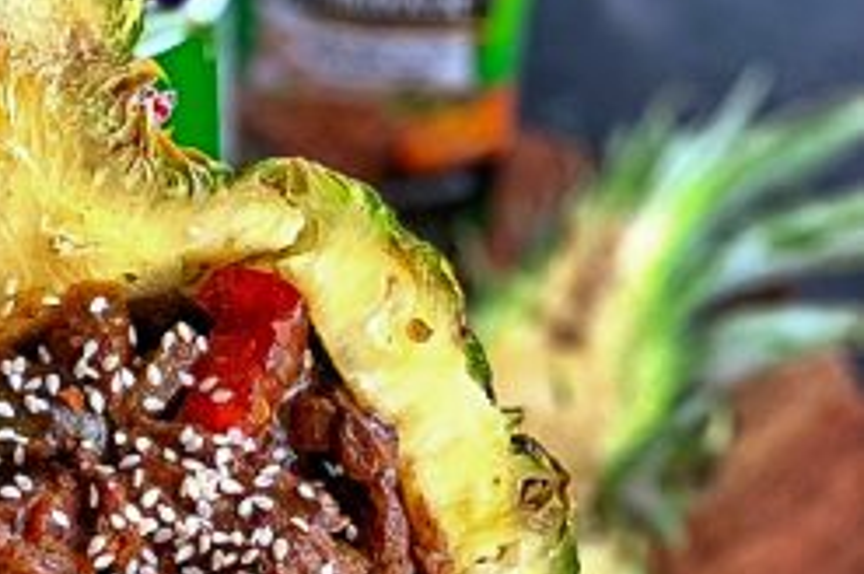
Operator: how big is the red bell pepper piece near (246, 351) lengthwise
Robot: About 1.0 in.
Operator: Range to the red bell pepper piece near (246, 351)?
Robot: About 25.6 in.
